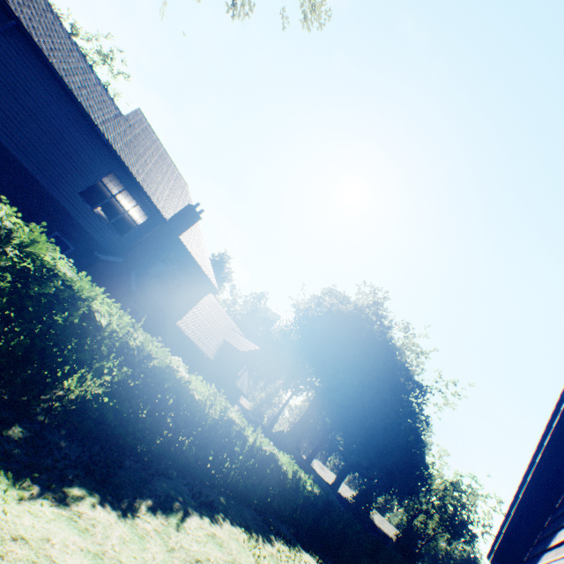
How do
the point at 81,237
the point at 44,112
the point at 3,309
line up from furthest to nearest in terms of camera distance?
the point at 81,237, the point at 44,112, the point at 3,309

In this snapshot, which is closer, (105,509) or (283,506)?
(105,509)

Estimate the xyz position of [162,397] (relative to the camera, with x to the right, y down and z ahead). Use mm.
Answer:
(-3343, 3219, 7895)

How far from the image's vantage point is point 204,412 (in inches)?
367

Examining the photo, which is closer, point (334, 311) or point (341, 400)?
point (334, 311)

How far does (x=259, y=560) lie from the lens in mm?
8398

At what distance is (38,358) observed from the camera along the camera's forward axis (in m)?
5.59

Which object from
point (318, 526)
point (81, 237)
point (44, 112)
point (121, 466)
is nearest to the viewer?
point (121, 466)

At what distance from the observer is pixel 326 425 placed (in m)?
58.1

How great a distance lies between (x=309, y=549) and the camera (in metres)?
13.8

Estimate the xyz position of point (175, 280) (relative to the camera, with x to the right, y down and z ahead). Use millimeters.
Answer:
(-9349, -116, 24828)

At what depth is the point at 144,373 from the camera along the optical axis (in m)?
7.23

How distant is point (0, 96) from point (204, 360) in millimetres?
17057

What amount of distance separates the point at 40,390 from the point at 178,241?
1174 centimetres

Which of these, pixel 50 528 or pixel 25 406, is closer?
pixel 50 528

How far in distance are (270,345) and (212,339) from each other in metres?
42.2

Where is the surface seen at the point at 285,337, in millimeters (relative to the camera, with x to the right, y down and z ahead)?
(864, 12006, 61469)

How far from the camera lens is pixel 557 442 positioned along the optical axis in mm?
5305

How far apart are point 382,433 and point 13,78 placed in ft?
195

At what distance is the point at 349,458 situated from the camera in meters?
56.8

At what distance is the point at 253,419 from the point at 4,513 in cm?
3515

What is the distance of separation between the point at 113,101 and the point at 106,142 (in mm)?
3991

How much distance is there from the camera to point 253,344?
24.6 meters
